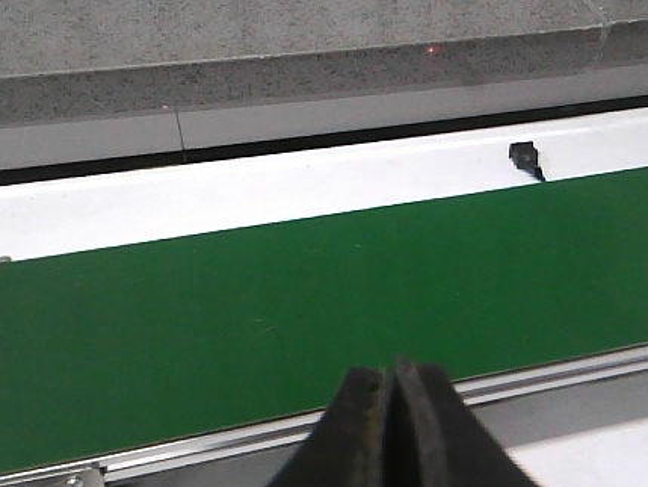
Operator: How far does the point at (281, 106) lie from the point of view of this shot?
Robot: 25.2 inches
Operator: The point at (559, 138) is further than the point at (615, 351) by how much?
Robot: 11.0 inches
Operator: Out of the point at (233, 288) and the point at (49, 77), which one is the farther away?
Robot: the point at (49, 77)
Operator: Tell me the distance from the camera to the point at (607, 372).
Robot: 15.7 inches
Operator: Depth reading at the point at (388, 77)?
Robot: 24.6 inches
